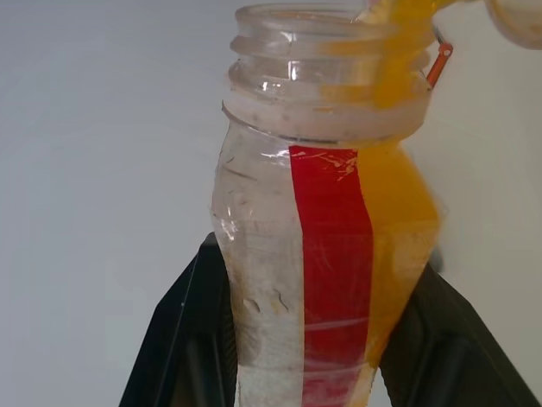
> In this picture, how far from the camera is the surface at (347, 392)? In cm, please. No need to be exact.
8 centimeters
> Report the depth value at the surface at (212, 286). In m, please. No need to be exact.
0.07 meters
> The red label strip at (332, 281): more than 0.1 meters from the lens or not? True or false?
false
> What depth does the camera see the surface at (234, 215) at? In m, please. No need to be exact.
0.07 meters
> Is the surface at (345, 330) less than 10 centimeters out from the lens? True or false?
true
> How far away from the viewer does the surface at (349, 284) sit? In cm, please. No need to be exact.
6 centimeters
